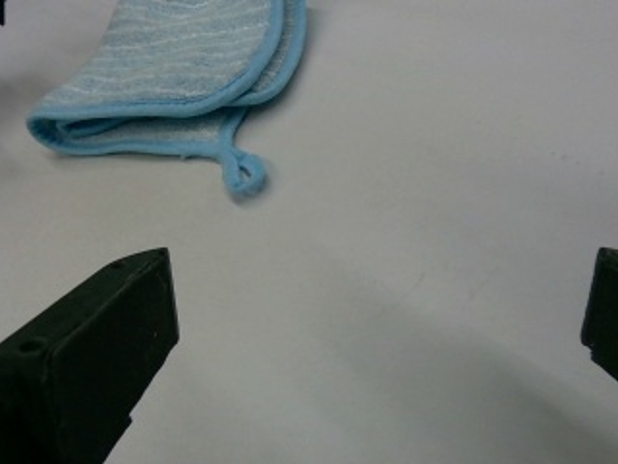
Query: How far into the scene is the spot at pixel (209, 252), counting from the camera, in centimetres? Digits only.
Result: 18.7
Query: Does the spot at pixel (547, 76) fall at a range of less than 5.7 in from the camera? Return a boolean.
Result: false
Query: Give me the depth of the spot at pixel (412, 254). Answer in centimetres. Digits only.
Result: 15.8
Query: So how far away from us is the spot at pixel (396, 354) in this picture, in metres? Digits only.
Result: 0.136
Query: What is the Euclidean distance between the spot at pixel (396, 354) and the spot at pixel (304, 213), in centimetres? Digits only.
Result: 7.6
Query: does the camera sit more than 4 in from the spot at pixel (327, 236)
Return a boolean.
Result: true
